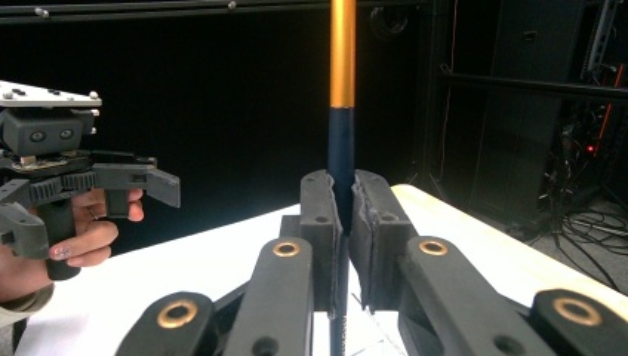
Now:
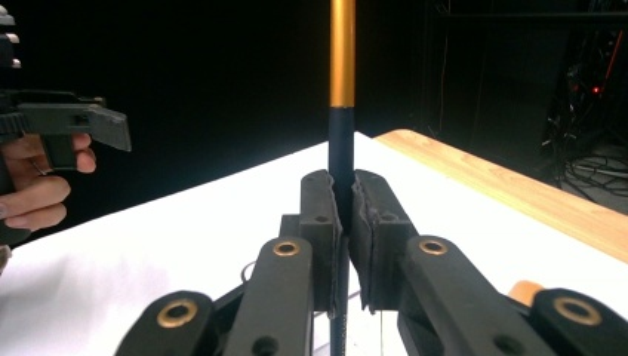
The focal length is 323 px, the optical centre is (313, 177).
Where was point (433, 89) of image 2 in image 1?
[435, 140]
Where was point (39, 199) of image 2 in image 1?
[95, 242]
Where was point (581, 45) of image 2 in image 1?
[575, 107]
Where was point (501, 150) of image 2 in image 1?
[500, 201]
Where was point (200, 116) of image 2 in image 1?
[216, 154]
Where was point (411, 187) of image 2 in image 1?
hidden
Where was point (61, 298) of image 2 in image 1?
[95, 328]
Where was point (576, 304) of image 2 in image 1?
on the gripper
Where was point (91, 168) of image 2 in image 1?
[139, 217]
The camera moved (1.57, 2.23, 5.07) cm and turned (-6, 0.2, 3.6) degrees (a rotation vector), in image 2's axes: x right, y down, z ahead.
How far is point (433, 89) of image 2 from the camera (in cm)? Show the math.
Same point in image 1: (435, 140)
Lens distortion: small
Corrected for the turn = (435, 140) rotated by (6, -0.2, -3.6) degrees = (432, 98)
Disparity in y = 98 - 89 = 9 px, too small to triangulate
Depth by eye ~ 138.9 cm
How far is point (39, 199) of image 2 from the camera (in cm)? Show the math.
Same point in image 1: (95, 242)
Lens distortion: small
Corrected for the turn = (95, 242) rotated by (6, -0.2, -3.6) degrees = (101, 221)
Disparity in x = 101 - 39 = 62 px
Pixels from centre = 101 - 313 = -212 px
Depth = (focal length * move right - pixels from centre * move ahead) / disparity = (323 * 1.57 - (-212) * 5.07) / 62 = (507.11 - (-1074.84)) / 62 = 1581.95 / 62 = 25.5 cm
